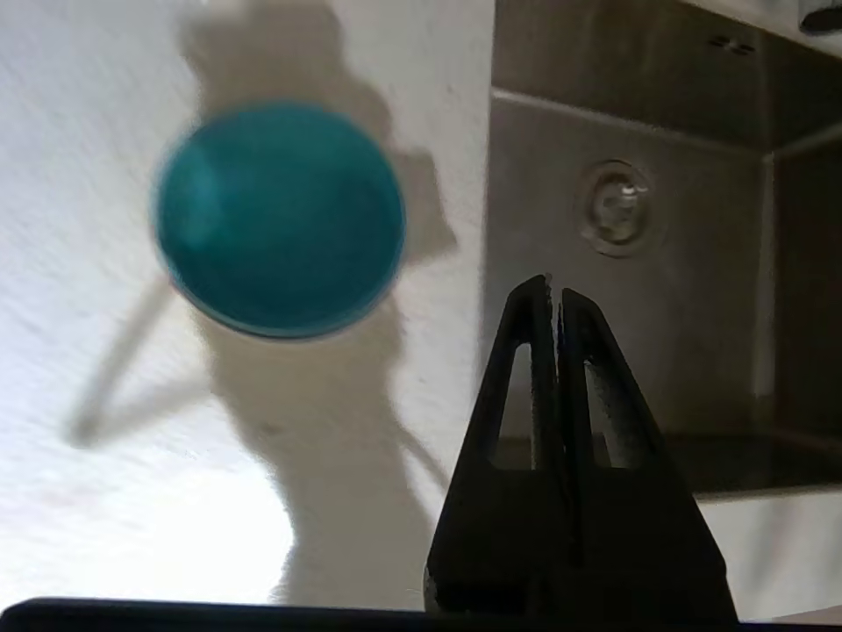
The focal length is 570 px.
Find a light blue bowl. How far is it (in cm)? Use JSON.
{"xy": [278, 204], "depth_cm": 29.7}
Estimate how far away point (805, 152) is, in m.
0.707
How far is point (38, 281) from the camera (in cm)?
28.8
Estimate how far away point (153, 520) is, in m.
0.303
